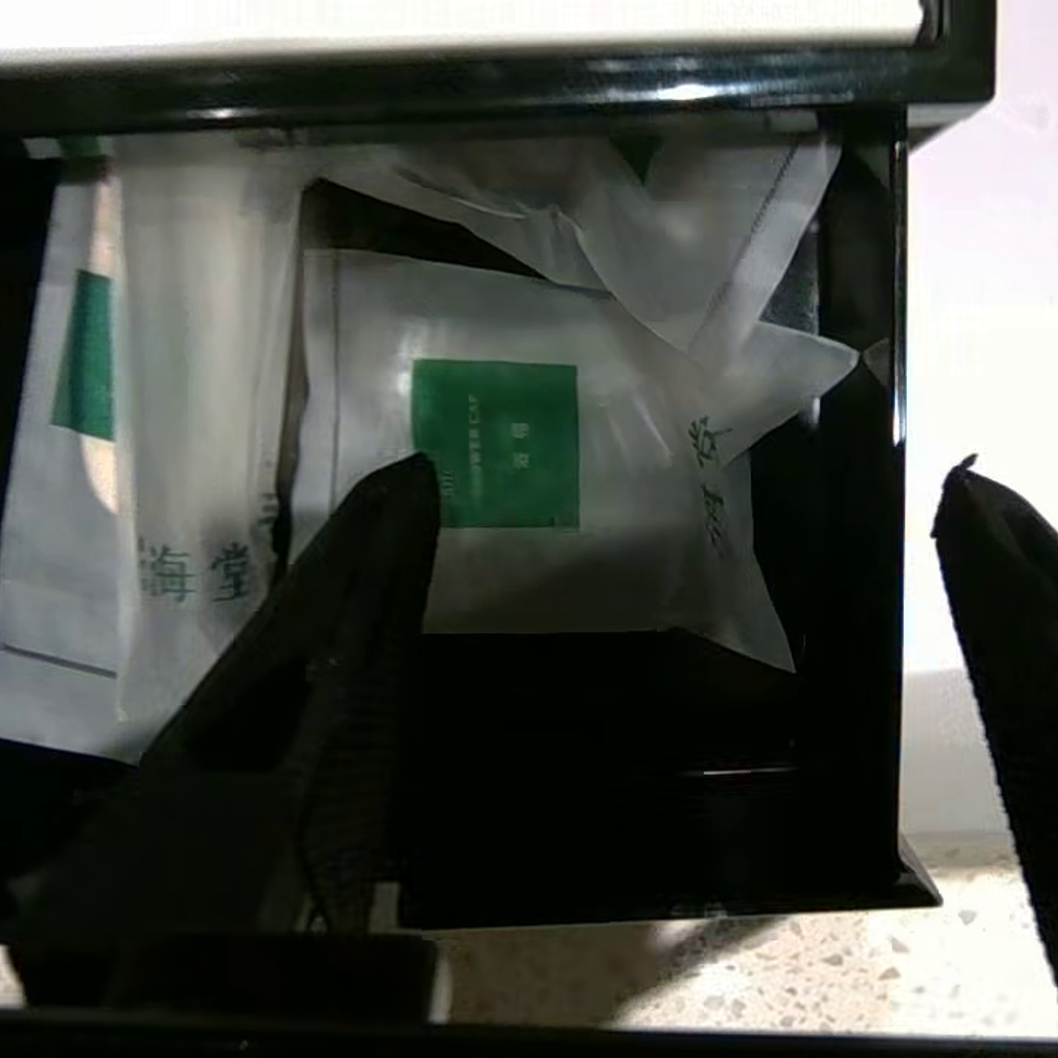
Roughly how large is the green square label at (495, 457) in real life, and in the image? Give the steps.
Actual size ≈ 2.9 cm
Opposite edges: (495, 362), (495, 526)
Apparent size = 526 - 362 = 164 px
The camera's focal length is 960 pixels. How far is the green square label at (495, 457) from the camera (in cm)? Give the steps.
Distance = focal length · actual size / apparent size = 960 · 2.9 / 164 = 17.0 cm
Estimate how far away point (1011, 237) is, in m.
0.324
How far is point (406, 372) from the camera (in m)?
0.167
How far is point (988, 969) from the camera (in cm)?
21.2
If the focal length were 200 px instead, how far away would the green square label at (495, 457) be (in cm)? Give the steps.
Distance = focal length · actual size / apparent size = 200 · 2.9 / 164 = 3.5 cm
